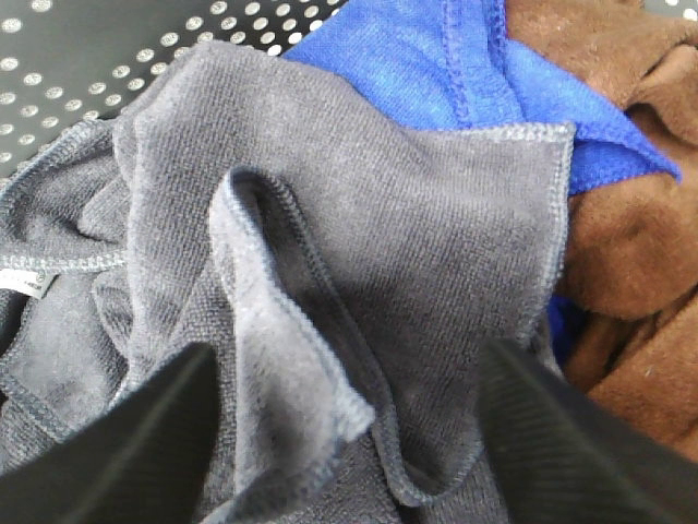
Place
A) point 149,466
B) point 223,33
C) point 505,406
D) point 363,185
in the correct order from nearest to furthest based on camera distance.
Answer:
point 149,466 → point 505,406 → point 363,185 → point 223,33

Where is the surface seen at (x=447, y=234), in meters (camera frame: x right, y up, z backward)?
(0.029, 0.001, -0.152)

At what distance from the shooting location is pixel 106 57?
17.9 cm

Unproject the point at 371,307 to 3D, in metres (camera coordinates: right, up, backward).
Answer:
(0.007, -0.021, -0.160)

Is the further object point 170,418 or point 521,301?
point 521,301

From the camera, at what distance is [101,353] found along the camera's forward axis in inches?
7.69

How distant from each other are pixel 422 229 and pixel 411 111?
51mm

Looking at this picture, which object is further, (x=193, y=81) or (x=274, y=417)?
(x=193, y=81)

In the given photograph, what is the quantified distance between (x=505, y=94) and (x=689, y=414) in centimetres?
10.8

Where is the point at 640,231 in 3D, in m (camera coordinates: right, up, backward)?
(0.087, 0.002, -0.160)

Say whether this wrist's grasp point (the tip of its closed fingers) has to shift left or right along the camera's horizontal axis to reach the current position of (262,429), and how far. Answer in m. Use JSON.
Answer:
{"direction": "left", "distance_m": 0.020}

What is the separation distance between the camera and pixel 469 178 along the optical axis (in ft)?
0.548

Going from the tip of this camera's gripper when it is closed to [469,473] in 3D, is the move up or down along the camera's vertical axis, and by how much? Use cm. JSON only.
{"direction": "down", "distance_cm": 3.5}

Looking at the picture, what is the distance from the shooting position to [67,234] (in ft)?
0.669

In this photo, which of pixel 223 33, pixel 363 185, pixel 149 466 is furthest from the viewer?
pixel 223 33

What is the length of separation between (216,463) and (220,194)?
7.1cm

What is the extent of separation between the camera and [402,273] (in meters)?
0.155

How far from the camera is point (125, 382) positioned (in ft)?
0.580

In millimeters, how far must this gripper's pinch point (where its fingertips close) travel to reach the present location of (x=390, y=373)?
47

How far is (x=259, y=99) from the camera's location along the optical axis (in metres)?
0.159

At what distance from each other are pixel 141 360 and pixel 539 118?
147 millimetres

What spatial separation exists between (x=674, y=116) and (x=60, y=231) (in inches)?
8.31

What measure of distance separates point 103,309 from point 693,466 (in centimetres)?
18.1

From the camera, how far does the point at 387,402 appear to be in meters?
0.161

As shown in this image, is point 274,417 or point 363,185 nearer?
point 274,417

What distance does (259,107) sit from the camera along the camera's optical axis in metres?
0.159

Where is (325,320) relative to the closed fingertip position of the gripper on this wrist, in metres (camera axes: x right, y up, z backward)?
(-0.006, 0.006, -0.044)
